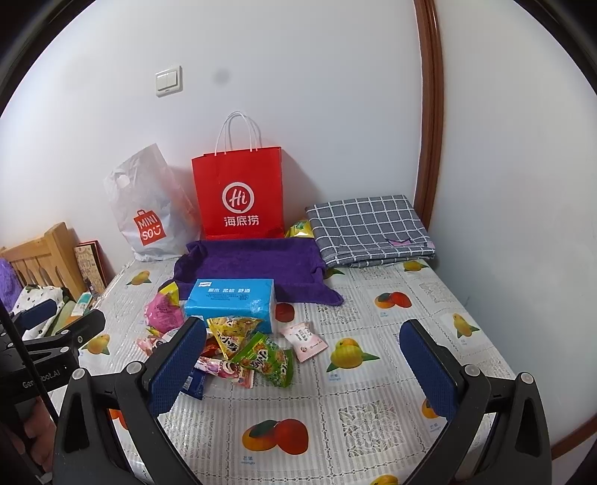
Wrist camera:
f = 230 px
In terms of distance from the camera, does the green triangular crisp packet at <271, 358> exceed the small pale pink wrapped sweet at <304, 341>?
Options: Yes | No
No
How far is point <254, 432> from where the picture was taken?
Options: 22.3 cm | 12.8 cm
22.3 cm
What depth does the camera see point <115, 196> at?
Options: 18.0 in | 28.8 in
18.0 in
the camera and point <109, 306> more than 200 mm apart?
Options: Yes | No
Yes
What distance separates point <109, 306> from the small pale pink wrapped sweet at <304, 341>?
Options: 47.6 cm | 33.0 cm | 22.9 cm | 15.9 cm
47.6 cm
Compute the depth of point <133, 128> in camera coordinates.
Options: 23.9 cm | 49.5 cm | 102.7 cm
49.5 cm
